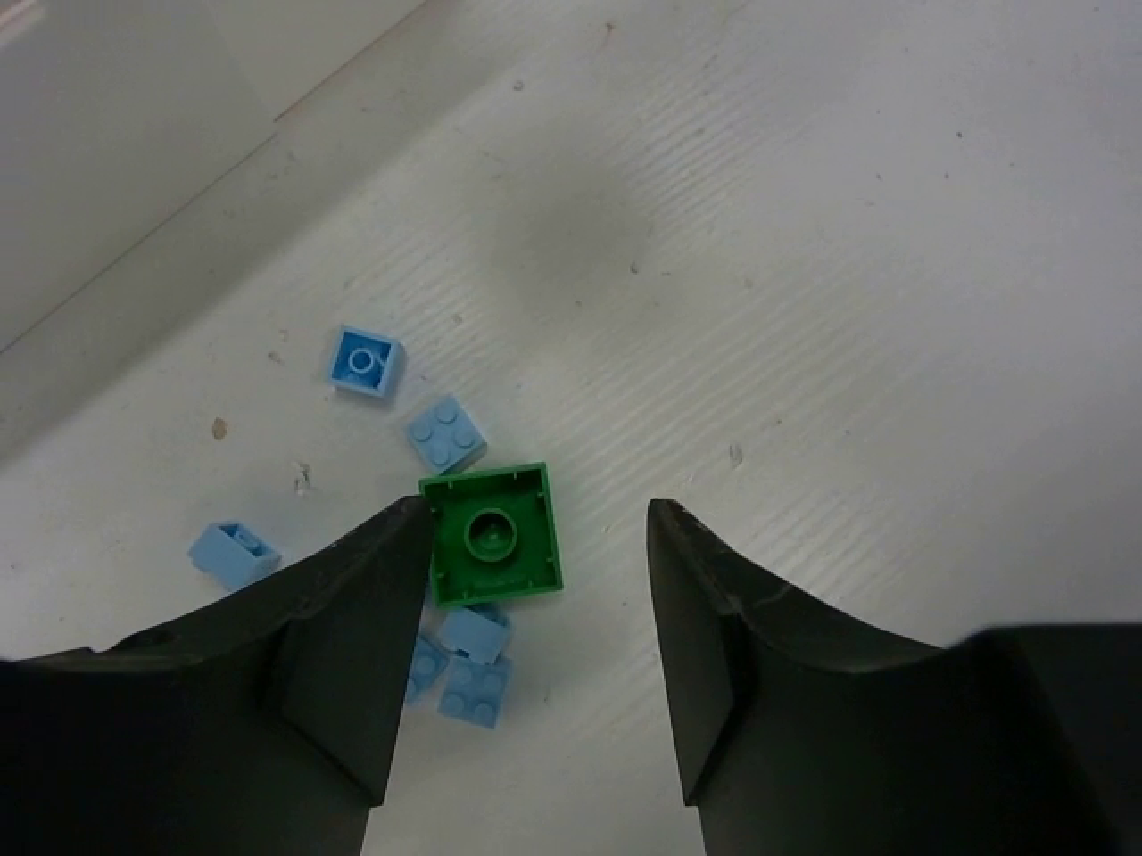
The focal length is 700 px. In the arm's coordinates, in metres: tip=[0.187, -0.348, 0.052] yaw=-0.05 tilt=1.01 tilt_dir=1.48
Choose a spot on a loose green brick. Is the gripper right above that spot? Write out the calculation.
Loose green brick: at (495, 532)
Spot straight below the gripper: (546, 514)
Offset right in the picture ~ -0.013 m
Offset up in the picture ~ -0.004 m
Picture right, in the arm's axes = (cos(yaw), sin(yaw)) = (cos(-0.05), sin(-0.05)) = (0.999, -0.050)
Picture up, in the arm's axes = (-sin(yaw), cos(yaw)) = (0.050, 0.999)
Move = offset right * picture right + offset up * picture up = -0.013 * (0.999, -0.050) + (-0.004) * (0.050, 0.999) = (-0.013, -0.003) m
New position = tip + move = (0.187, -0.348) + (-0.013, -0.003) = (0.174, -0.351) m
Distance to move = sqrt((-0.013)**2 + (-0.003)**2) = 0.013 m
Lined up (within 0.02 m)? 0.013 < 0.02, so yes
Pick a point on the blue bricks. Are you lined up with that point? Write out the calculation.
Blue bricks: at (446, 430)
Spot straight below the gripper: (546, 514)
Offset right in the picture ~ -0.026 m
Offset up in the picture ~ 0.023 m
Picture right, in the arm's axes = (cos(yaw), sin(yaw)) = (cos(-0.05), sin(-0.05)) = (0.999, -0.050)
Picture up, in the arm's axes = (-sin(yaw), cos(yaw)) = (0.050, 0.999)
Move = offset right * picture right + offset up * picture up = -0.026 * (0.999, -0.050) + 0.023 * (0.050, 0.999) = (-0.025, 0.024) m
New position = tip + move = (0.187, -0.348) + (-0.025, 0.024) = (0.162, -0.324) m
Distance to move = sqrt((-0.025)**2 + 0.024**2) = 0.035 m
Lined up (within 0.02 m)? 0.035 >= 0.02, so no
